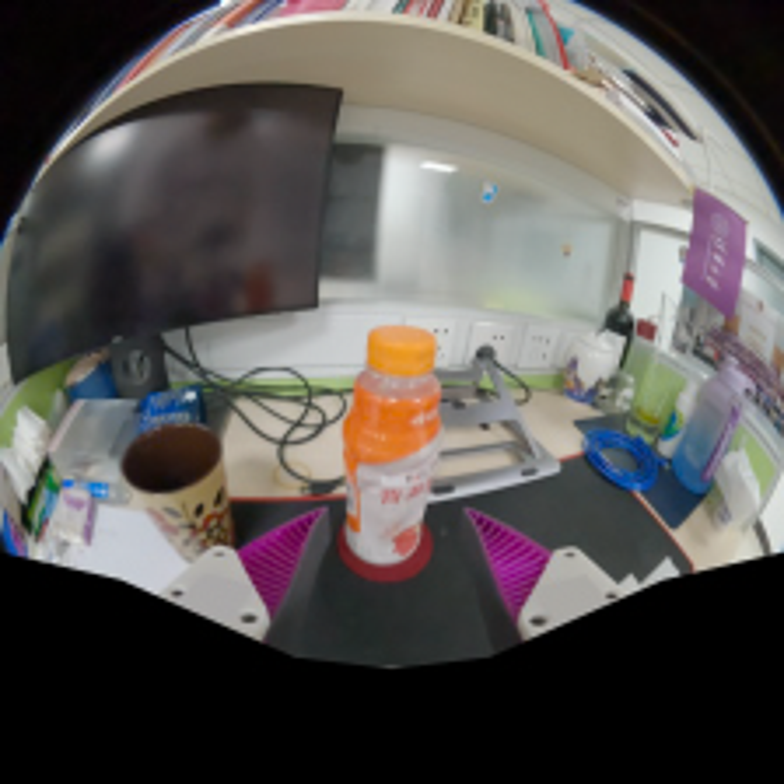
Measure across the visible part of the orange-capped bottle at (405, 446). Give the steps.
Actual size: about 5.7 cm
Endpoints: (344, 446), (439, 446)
Apparent size = 439 - 344 = 95 px
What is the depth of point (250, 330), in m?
0.423
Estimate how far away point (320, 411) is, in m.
0.430
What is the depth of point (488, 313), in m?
0.498
